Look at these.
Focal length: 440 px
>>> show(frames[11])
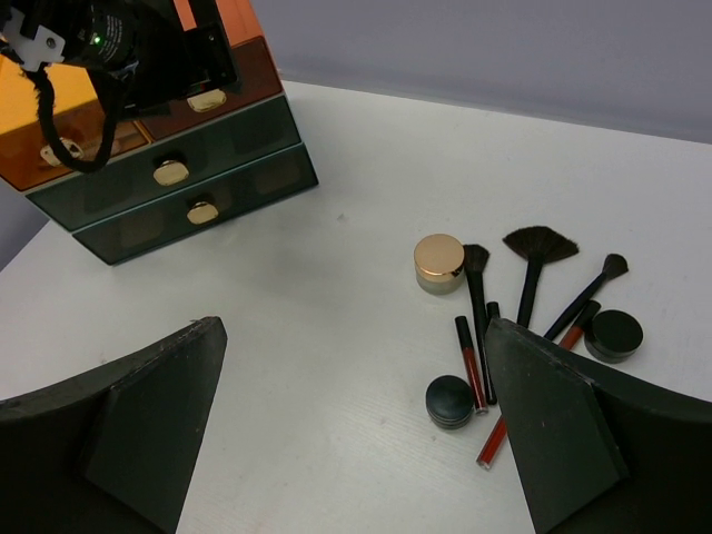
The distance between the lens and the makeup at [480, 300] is 48.4 cm.
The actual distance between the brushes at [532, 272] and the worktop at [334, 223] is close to 25.8 cm.
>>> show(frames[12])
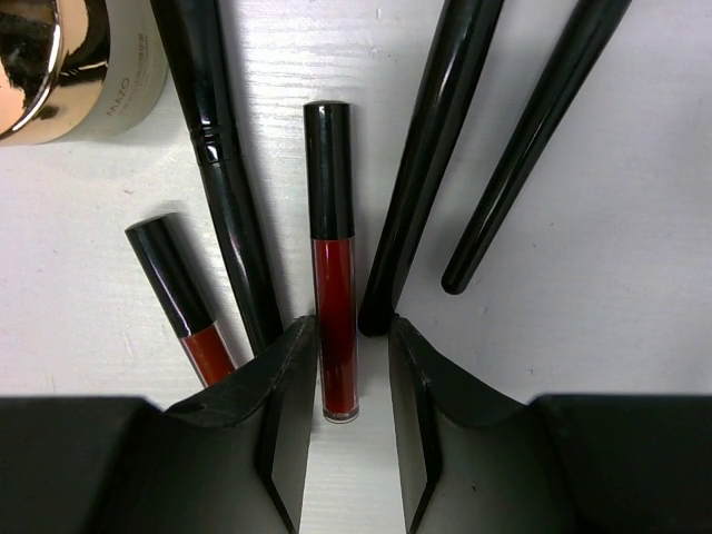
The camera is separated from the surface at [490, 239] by 13.2 cm.
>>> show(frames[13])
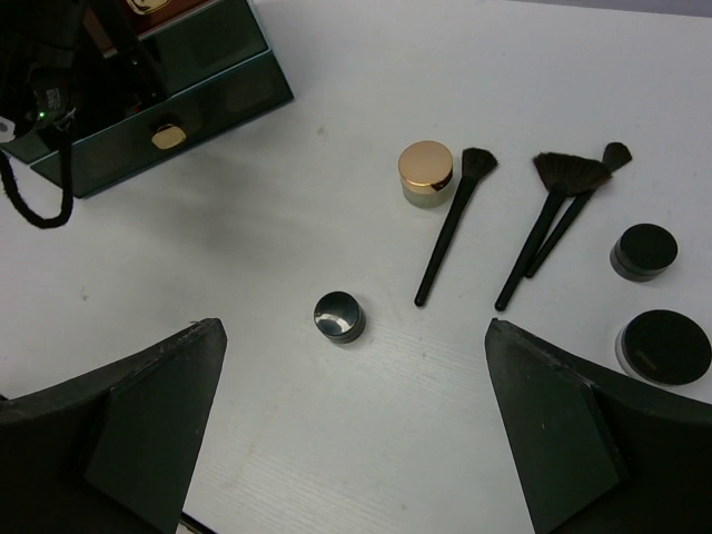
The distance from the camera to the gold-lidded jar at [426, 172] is 43.9 cm.
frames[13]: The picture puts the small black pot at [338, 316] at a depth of 41.4 cm.
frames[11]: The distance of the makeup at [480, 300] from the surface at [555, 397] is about 39.9 cm.
